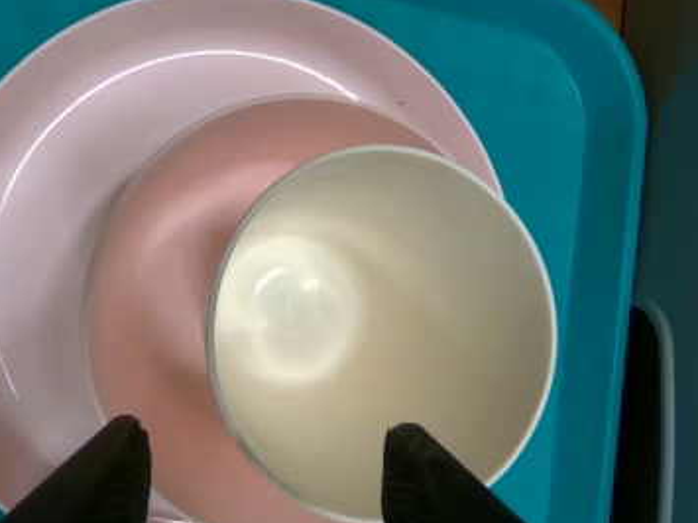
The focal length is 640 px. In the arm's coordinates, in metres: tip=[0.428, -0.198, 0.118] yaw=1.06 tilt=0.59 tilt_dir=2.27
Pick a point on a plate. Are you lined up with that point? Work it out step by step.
Plate: at (22, 286)
Going straight down, the gripper lands at: (232, 416)
Offset right in the image: about -0.050 m
Offset up in the image: about 0.024 m
Image right, in the arm's axes = (cos(yaw), sin(yaw)) = (cos(1.06), sin(1.06)) = (0.489, 0.872)
Image up, in the arm's axes = (-sin(yaw), cos(yaw)) = (-0.872, 0.489)
Move = offset right * image right + offset up * image up = -0.050 * (0.489, 0.872) + 0.024 * (-0.872, 0.489) = (-0.045, -0.032) m
Target = tip + move = (0.428, -0.198) + (-0.045, -0.032) = (0.383, -0.230) m
Distance to move = sqrt((-0.045)^2 + (-0.032)^2) = 0.055 m
Lined up (within 0.02 m)? 0.055 >= 0.02, so no
